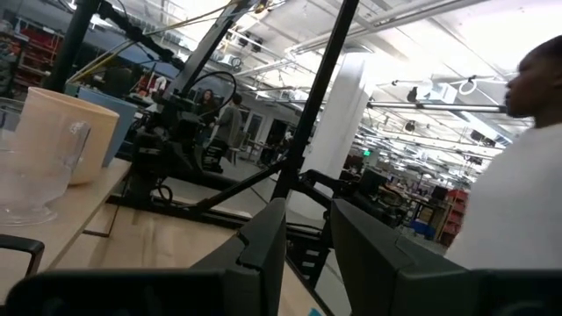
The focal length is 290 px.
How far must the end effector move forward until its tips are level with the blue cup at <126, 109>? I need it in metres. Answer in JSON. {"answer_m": 0.325}
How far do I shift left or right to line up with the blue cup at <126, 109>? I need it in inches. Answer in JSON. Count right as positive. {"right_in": -9.7}
